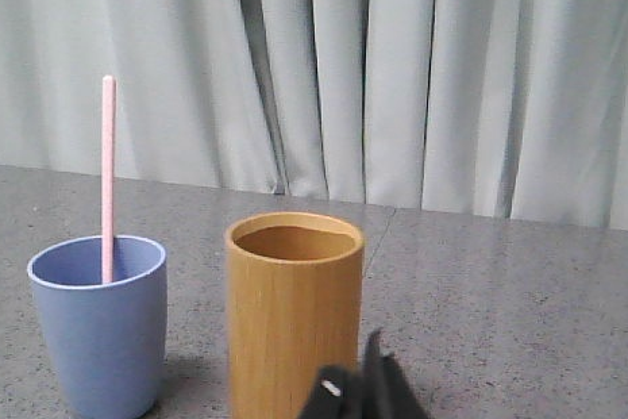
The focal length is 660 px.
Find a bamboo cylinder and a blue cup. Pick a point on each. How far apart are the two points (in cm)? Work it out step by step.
Bamboo cylinder: pixel (295, 264), depth ~ 34.9 cm
Blue cup: pixel (103, 329), depth ~ 38.4 cm
Difference in the image plane ~ 11.9 cm
Depth difference = 38.4 - 34.9 = 3.5 cm
Total distance = sqrt(difference in the image plane**2 + depth difference**2) = sqrt(11.9**2 + 3.5**2) = 12.4 cm
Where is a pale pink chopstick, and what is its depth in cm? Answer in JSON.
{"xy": [110, 85], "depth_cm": 42.0}
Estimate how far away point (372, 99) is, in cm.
78.9
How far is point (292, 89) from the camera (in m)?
0.795
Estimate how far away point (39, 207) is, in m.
0.777
